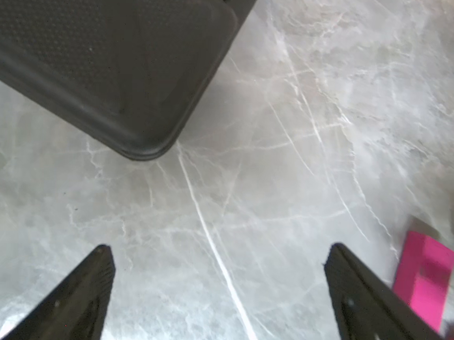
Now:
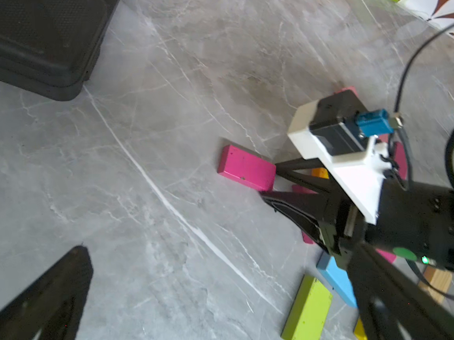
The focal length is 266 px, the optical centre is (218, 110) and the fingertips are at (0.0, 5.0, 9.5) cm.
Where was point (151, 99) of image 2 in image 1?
[261, 164]
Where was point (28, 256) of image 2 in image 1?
out of view
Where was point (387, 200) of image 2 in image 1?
out of view
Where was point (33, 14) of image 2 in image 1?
[115, 34]
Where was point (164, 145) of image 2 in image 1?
[266, 243]
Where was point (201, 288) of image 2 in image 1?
out of view
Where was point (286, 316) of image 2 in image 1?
out of view
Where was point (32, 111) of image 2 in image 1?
[97, 158]
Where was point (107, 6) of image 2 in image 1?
[236, 23]
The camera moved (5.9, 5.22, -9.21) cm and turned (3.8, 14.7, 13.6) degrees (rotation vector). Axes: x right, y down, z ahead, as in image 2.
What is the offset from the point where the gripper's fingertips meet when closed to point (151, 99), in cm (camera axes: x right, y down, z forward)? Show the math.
Match in image 1: (261, 164)
Lens distortion: small
With the camera's turn undone = (261, 164) rotated by (-3.8, -14.7, -13.6) degrees = (207, 178)
Parallax in y = 178 - 99 = 79 px
Pixels from centre = 178 - 110 = 68 px
Depth = (focal length · move down - pixels from centre · move ahead) / parallax = (266 · 5.22 - 68 · (-9.21)) / 79 = (1388.52 - (-626.28)) / 79 = 2014.8 / 79 = 25.5 cm
Right of the camera = (x - centre x) · depth / focal length = (151 - 218) · 25.5 / 266 = -6.4 cm
Down from the camera = (y - centre y) · depth / focal length = (99 - 110) · 25.5 / 266 = -1.1 cm
Offset = (right, down, depth) - fingertips = (-6.4, -1.1, 25.5) - (0.0, 5.0, 9.5) = (-6.4, -6.1, 16.0) cm
Between the fingers? no
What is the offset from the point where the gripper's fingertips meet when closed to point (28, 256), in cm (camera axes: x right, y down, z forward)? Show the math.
Match in image 1: out of view, so can't triangulate
Depth ≈ 18.9 cm
Right of the camera ≈ -13.6 cm
Down from the camera ≈ 9.8 cm
Offset = (right, down, depth) - fingertips = (-13.6, 9.8, 18.9) - (0.0, 5.0, 9.5) = (-13.6, 4.8, 9.4) cm
Between the fingers? no
